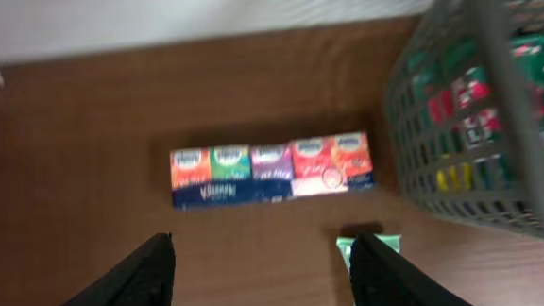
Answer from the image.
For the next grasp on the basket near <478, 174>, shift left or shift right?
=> Right
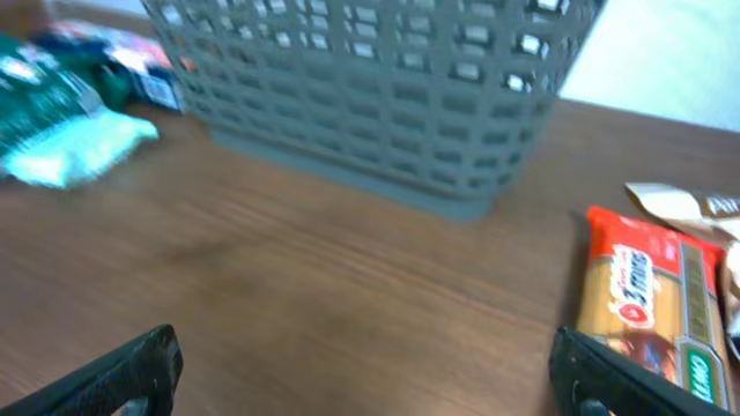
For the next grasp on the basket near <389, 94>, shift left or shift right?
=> Right
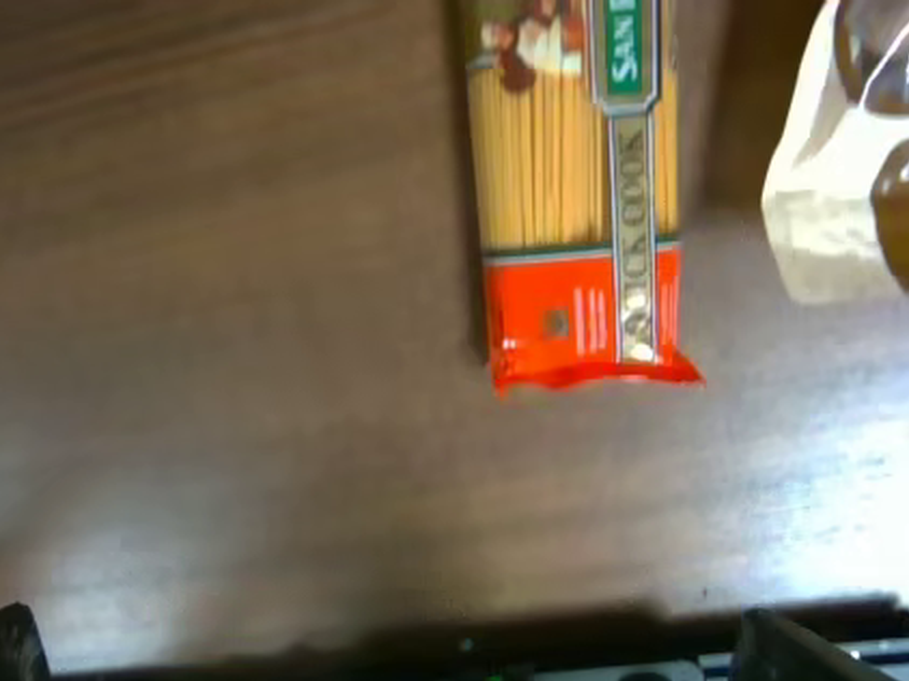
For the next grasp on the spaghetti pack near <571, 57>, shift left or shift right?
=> Right
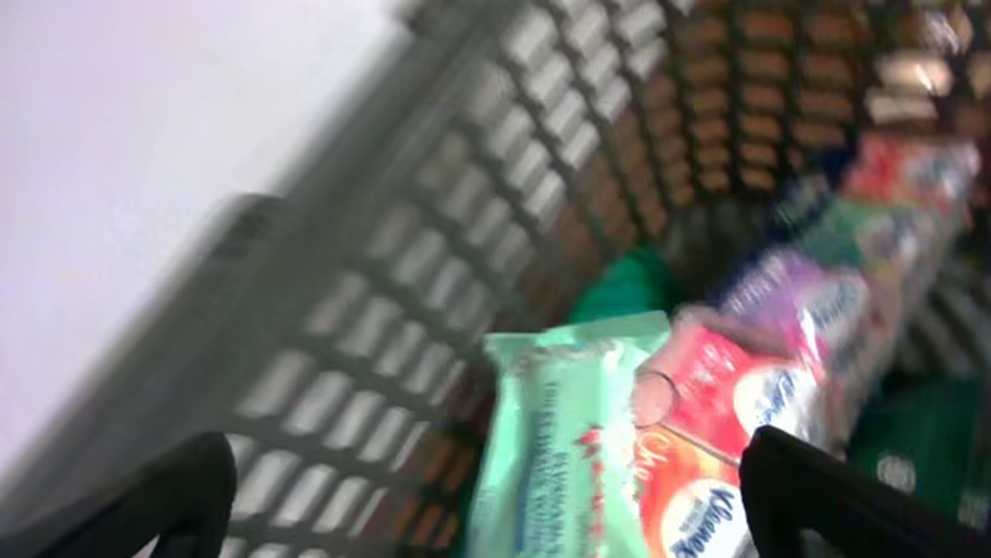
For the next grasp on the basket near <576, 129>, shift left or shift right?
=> Right
